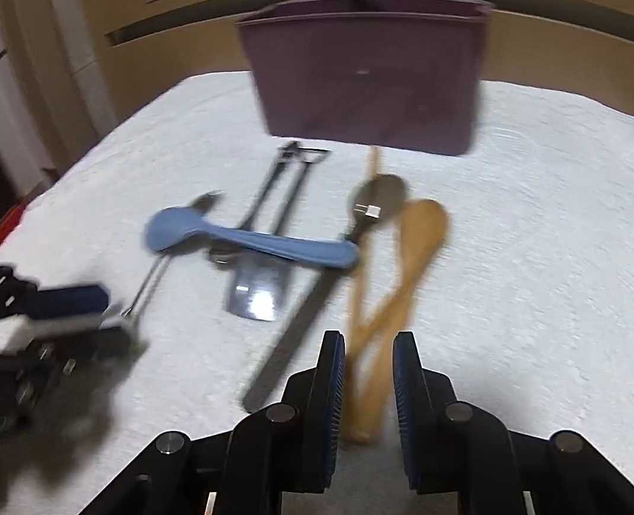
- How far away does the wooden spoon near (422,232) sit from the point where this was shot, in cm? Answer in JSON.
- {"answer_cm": 19}
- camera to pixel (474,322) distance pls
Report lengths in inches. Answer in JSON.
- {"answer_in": 6}
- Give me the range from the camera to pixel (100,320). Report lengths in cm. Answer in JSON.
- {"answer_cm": 16}
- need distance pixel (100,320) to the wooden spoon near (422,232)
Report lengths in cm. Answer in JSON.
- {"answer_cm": 18}
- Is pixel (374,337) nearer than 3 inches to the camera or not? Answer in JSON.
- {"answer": false}
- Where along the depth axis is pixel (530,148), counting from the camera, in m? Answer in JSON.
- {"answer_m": 0.23}
